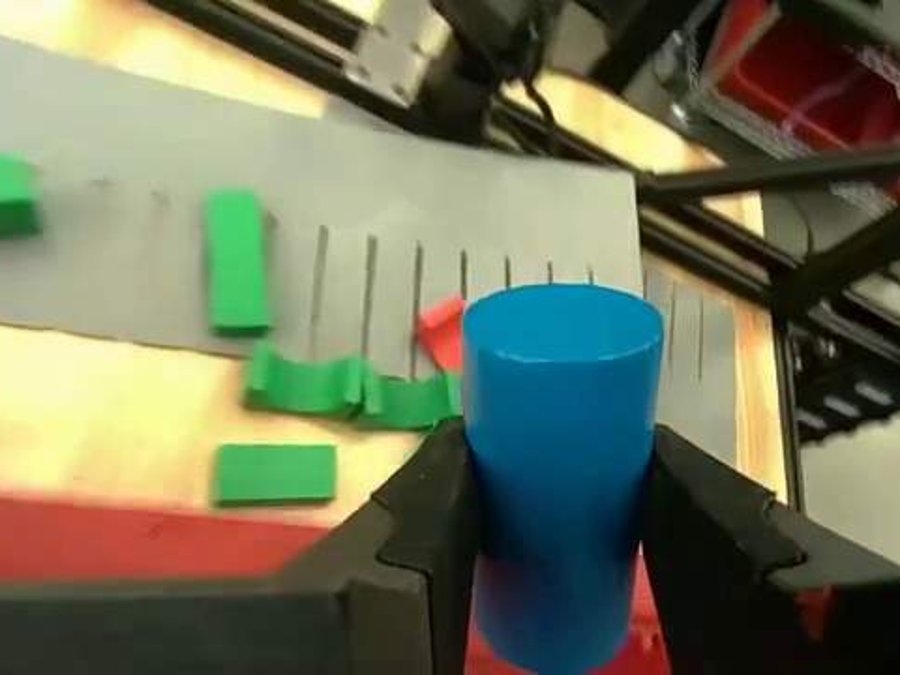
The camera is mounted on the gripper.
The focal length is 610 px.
[request] Subtracting the camera distance of the green block @ <265, 475> from that of the blue cylindrical block @ <561, 340>, is the result positive or negative?
[reply] negative
[request] With a gradient filter shading the lower part of the frame, which of the green block @ <265, 475> or the blue cylindrical block @ <561, 340> receives heavier shading?
[reply] the green block
[request] After exchanging the positions of the green block @ <265, 475> and the blue cylindrical block @ <561, 340>, would the camera see the blue cylindrical block @ <561, 340> as the nearer of the two?
[reply] no
[request] If the image centre were the origin and the x-axis pointed right, would the green block @ <265, 475>'s x value be negative or positive?
[reply] negative
